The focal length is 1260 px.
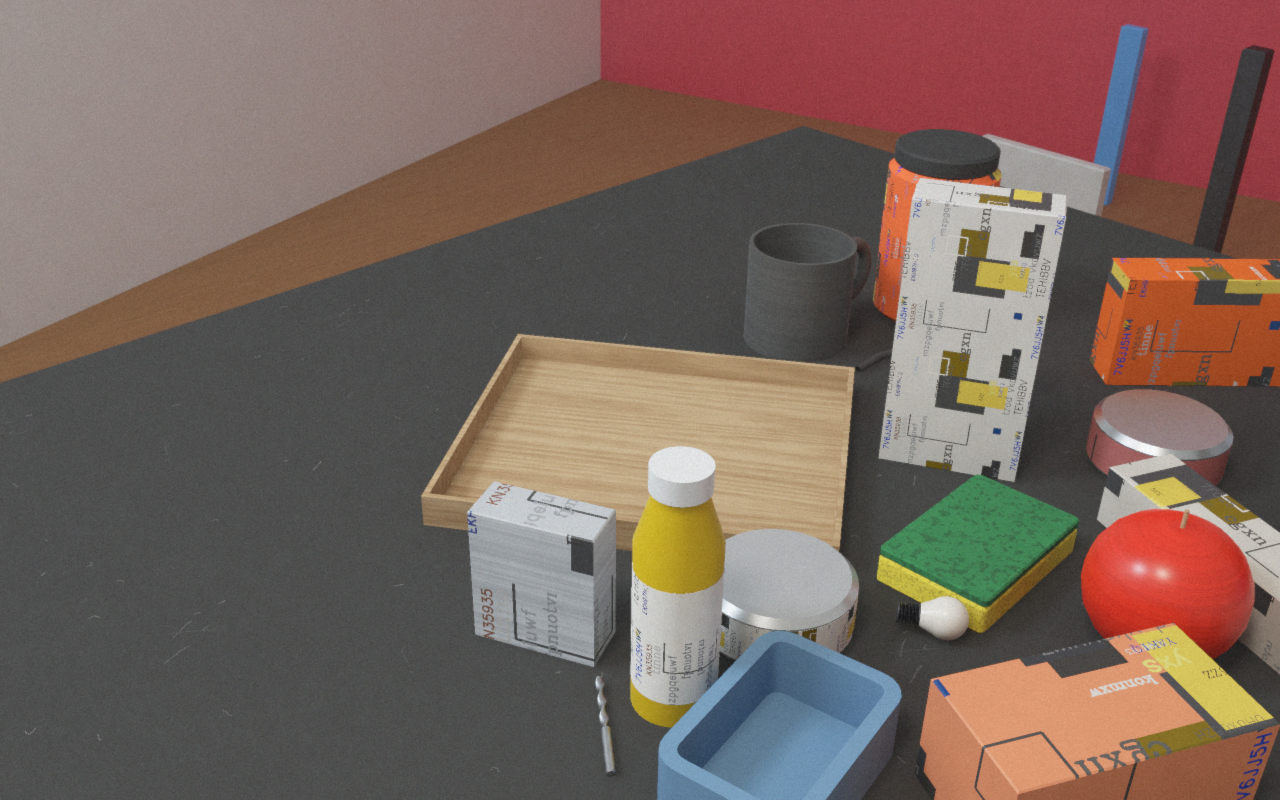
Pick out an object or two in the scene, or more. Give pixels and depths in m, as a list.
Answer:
- tray [642,408]: 0.878 m

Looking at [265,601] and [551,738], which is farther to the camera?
[265,601]

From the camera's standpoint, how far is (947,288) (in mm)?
760

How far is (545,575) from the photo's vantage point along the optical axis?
635 mm

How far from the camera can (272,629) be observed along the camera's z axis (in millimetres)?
676

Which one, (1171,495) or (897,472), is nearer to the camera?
(1171,495)

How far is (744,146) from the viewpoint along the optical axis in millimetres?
1374

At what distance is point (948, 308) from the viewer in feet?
2.513

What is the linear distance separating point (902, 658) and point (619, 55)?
4124 millimetres

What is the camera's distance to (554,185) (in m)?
3.670

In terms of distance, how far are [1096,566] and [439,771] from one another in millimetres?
345

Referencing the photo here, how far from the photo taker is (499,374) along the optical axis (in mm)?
881

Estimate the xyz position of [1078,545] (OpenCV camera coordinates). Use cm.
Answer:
(26.1, 8.7, 75.2)

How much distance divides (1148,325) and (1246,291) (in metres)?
0.069

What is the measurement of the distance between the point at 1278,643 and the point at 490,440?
479 millimetres

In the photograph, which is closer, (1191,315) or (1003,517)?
(1003,517)

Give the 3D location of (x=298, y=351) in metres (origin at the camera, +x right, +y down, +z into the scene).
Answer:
(-0.257, -0.037, 0.950)

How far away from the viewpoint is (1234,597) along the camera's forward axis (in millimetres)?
620
